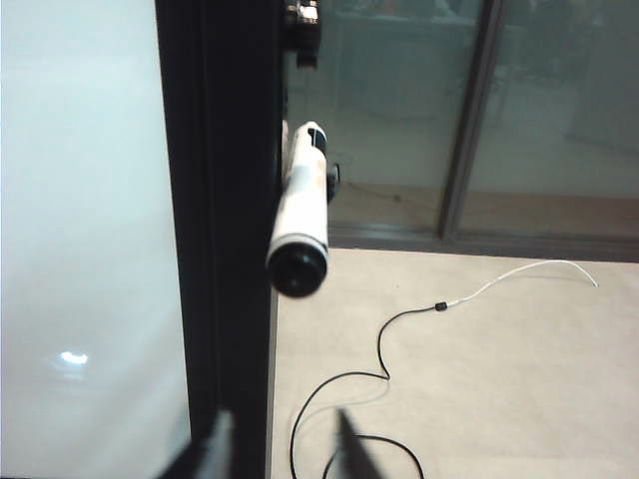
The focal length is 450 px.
the depth at the surface at x=450, y=155? Reply in plain English.
Answer: Its depth is about 1.66 m.
Which is closer to the camera if you compare the surface at x=200, y=323 and the surface at x=609, y=53? Reply in plain English.
Answer: the surface at x=200, y=323
Of the two, the surface at x=392, y=401 and the surface at x=12, y=268, which is closest to the camera? Reply in plain English.
Answer: The surface at x=12, y=268, it seems.
The surface at x=371, y=379 or the surface at x=402, y=65, farther from camera? Reply in plain English.
Answer: The surface at x=402, y=65, by depth.
